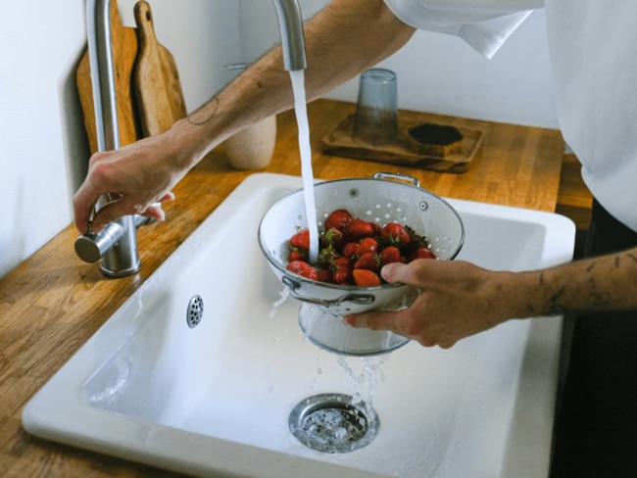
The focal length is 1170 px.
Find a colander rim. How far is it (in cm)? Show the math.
Pixel: (339, 285)
Edge pixels: (263, 254), (463, 222)
Apparent span = sqrt((463 - 263)**2 + (254 - 222)**2) = 203 px
Real span ~ 23.4 cm
Depth = focal length * real span / apparent span = 1170 * 23.4 / 203 = 134.9 cm
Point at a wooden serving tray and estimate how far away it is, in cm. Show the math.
Pixel: (403, 148)
Edge pixels: (322, 140), (477, 154)
Apparent span = sqrt((477 - 322)**2 + (154 - 140)**2) = 156 px
Real span ~ 26.7 cm
Depth = focal length * real span / apparent span = 1170 * 26.7 / 156 = 200.2 cm
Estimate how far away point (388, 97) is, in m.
2.049
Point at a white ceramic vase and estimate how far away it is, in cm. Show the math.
Pixel: (253, 145)
Edge pixels: (231, 166), (275, 123)
Apparent span = sqrt((275 - 231)**2 + (166 - 123)**2) = 62 px
Real span ~ 10.0 cm
Depth = focal length * real span / apparent span = 1170 * 10.0 / 62 = 188.7 cm
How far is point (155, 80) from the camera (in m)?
1.787
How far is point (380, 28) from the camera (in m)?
1.629
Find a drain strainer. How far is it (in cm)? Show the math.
Pixel: (333, 423)
Edge pixels: (288, 420), (377, 427)
Apparent span = sqrt((377 - 288)**2 + (427 - 420)**2) = 89 px
Real span ~ 12.1 cm
Depth = focal length * real span / apparent span = 1170 * 12.1 / 89 = 159.1 cm
